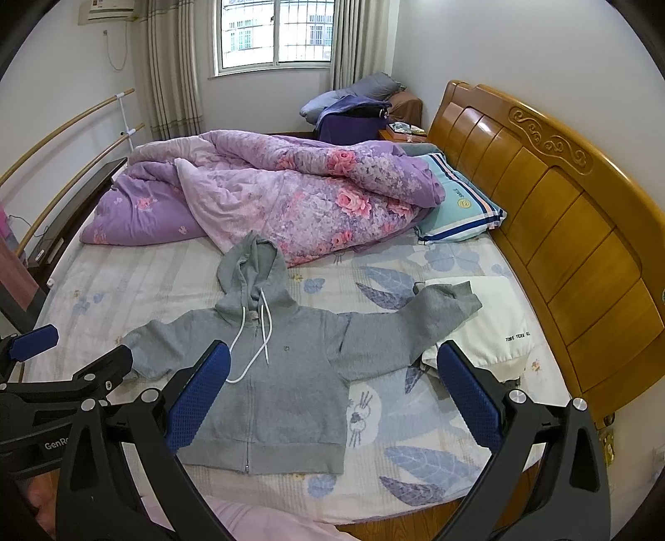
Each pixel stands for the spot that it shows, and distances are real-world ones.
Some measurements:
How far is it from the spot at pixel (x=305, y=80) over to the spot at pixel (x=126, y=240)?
258.5 centimeters

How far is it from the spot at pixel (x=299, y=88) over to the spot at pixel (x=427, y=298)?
284.4 centimeters

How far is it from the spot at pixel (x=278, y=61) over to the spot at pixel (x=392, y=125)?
168.7 centimeters

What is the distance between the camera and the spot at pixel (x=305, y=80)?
231.8 centimeters

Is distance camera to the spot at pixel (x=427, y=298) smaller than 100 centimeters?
yes

